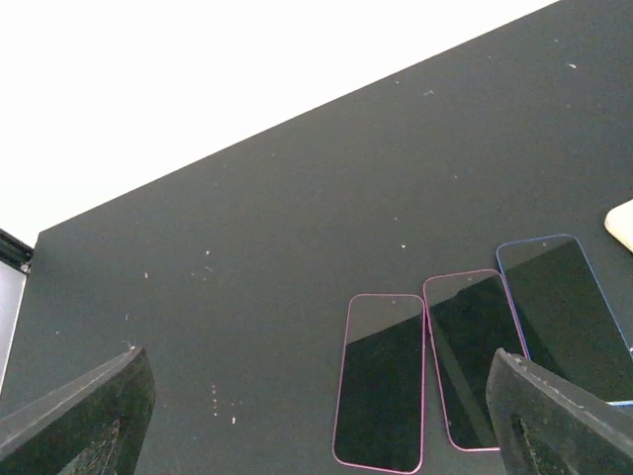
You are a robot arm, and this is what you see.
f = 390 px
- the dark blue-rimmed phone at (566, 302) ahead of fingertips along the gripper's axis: 7.9 inches
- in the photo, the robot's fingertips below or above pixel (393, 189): below
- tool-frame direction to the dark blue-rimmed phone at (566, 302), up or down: down
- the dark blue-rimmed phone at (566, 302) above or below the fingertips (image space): above
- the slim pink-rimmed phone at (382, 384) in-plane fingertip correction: 2.1 inches to the right / 7.2 inches down
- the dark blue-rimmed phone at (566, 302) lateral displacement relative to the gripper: 8.1 inches to the right
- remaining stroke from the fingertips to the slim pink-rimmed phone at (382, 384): 6.9 inches
